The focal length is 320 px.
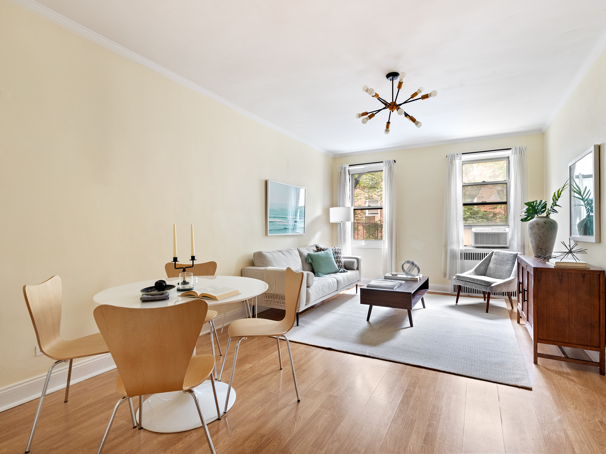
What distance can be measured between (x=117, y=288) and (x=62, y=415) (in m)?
0.83

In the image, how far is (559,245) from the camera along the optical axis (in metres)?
3.84

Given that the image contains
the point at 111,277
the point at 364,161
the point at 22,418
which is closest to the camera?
the point at 22,418

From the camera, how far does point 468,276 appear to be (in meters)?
4.54

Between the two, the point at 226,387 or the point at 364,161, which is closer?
the point at 226,387

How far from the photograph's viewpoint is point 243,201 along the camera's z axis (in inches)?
166

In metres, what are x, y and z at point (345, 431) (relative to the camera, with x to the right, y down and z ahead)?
(0.24, 1.16, 1.82)

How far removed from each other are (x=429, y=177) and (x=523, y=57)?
115 inches

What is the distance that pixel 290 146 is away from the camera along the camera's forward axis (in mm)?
5248

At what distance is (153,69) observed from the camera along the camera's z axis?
10.2ft

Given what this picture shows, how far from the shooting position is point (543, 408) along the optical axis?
1980mm

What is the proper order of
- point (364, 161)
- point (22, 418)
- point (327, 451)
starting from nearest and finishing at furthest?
point (327, 451), point (22, 418), point (364, 161)

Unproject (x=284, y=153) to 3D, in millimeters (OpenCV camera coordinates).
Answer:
(-276, -1155, 5095)

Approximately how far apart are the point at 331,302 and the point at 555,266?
2.93 meters

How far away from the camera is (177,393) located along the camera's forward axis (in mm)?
2291

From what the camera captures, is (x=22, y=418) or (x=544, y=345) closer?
(x=22, y=418)

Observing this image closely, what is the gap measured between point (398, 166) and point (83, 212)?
16.3 feet

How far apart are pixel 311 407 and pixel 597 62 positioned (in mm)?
3644

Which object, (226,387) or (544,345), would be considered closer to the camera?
(226,387)

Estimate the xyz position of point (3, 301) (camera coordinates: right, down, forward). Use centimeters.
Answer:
(-194, 49, 219)

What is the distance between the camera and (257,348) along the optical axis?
10.2 ft

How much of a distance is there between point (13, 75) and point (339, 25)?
7.44 ft

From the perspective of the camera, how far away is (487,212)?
5.31 m
